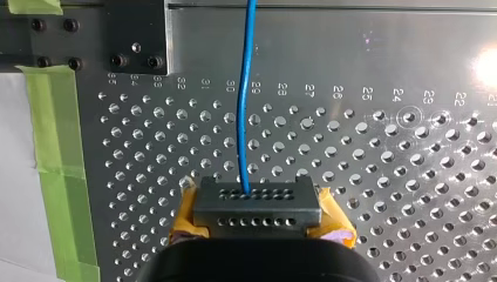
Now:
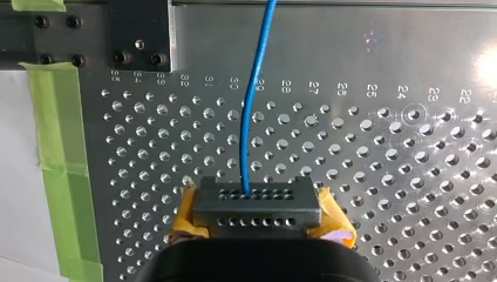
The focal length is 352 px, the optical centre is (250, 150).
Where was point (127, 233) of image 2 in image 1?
[124, 235]
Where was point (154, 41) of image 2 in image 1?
[150, 44]
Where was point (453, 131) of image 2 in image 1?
[448, 133]
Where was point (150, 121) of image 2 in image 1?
[147, 124]
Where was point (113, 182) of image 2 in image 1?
[109, 185]
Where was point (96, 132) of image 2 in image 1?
[92, 134]
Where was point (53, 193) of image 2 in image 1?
[50, 195]
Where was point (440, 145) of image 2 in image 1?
[435, 147]
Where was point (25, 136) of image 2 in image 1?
[22, 139]
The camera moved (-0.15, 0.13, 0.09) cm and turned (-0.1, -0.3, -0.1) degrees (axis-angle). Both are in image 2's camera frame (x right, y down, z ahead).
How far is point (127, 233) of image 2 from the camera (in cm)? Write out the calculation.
Match in image 1: (124, 235)
Lens distortion: small
With the camera's turn undone = (124, 235) rotated by (0.1, 0.3, 0.1) degrees = (126, 234)
Parallax in x = 126 - 127 = -1 px, too small to triangulate
Estimated depth ≈ 33.5 cm
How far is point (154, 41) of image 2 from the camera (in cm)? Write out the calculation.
Match in image 1: (150, 44)
Lens distortion: small
With the camera's turn undone = (150, 44) rotated by (0.1, 0.3, 0.1) degrees = (152, 43)
Parallax in x = 152 - 154 = -2 px, too small to triangulate
Estimated depth ≈ 26.8 cm
